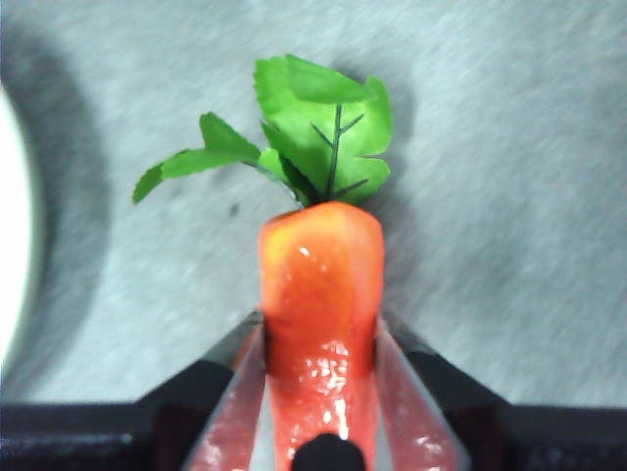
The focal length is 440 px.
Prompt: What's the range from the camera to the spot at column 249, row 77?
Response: about 17.0 centimeters

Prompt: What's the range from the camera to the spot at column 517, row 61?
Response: about 15.1 centimeters

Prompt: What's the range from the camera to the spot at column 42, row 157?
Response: about 18.4 centimeters

